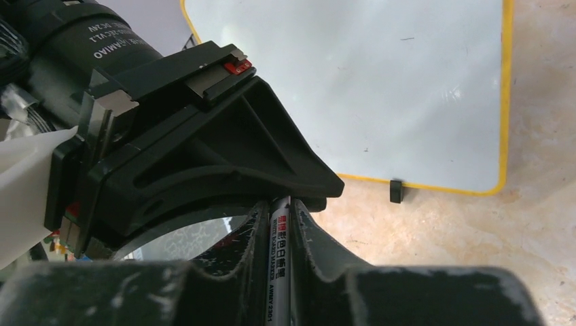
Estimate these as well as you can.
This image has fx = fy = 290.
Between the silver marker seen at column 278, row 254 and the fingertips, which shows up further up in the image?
the fingertips
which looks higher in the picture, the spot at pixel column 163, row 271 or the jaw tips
the jaw tips
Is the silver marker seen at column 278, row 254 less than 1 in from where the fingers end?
nope
